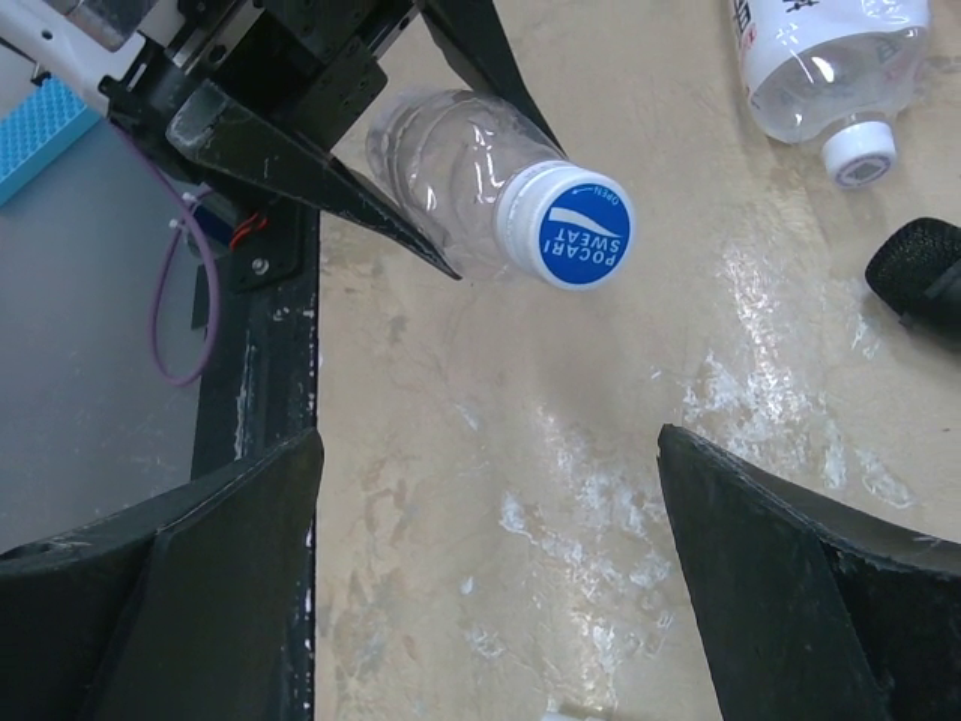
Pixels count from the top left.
Between the bottle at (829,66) and the black microphone, which object is the farther one from the gripper's fingertips? bottle
Looking at this image, is the bottle placed to the right or the left of the white cap at (565,217)? right
The bottle doesn't move. Which direction in the frame, up or down, does the white cap at (565,217) have to travel to reach it? up
is the bottle farther from the camera than the white cap at (565,217) or closer? one word please farther
